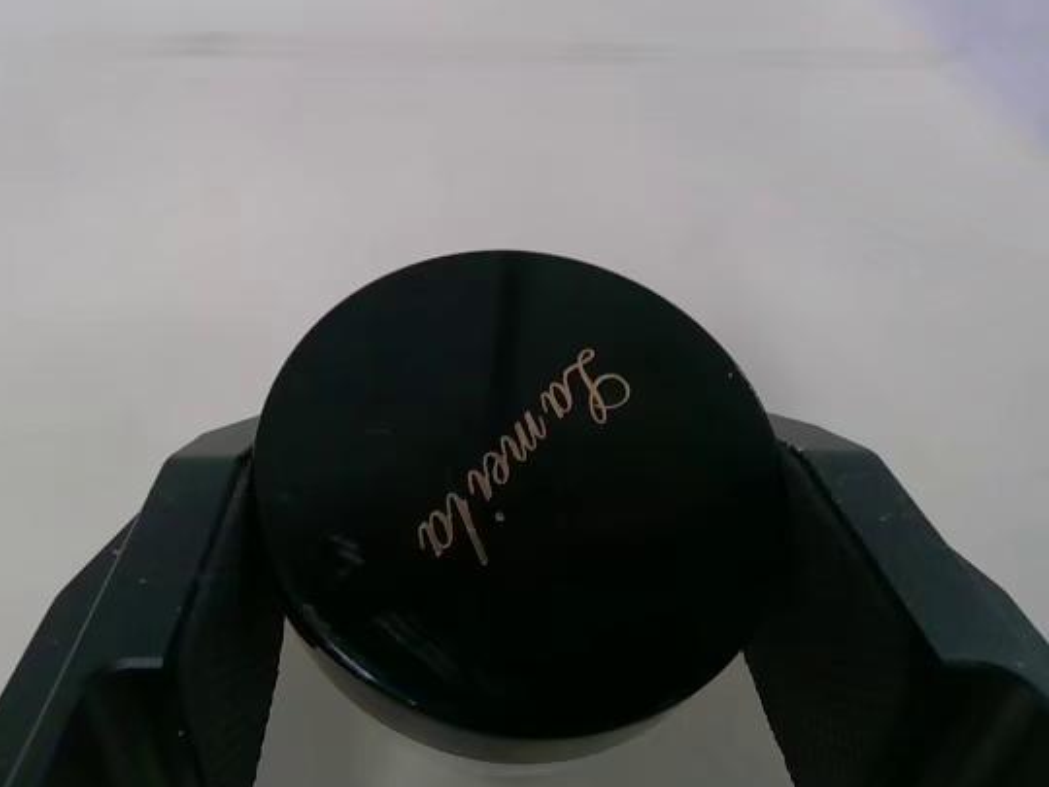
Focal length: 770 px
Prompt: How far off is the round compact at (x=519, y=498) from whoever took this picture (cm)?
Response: 7.1 cm

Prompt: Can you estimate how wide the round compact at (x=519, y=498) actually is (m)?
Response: 0.050 m

